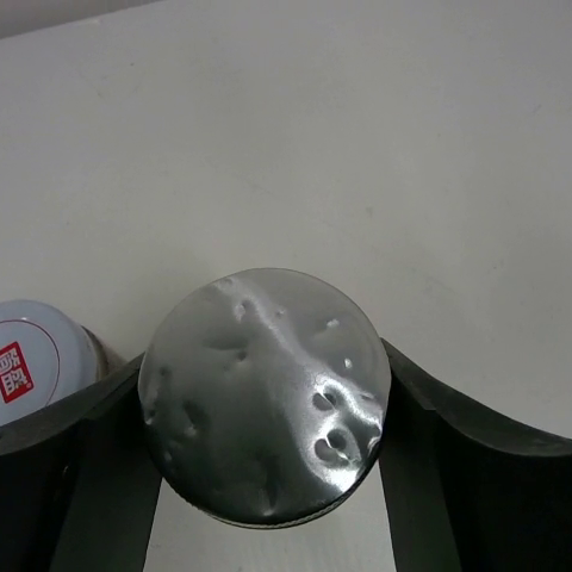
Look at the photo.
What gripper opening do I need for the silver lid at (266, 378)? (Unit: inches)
2.2

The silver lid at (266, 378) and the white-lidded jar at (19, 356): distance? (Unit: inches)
4.5

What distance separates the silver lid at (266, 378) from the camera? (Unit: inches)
4.0

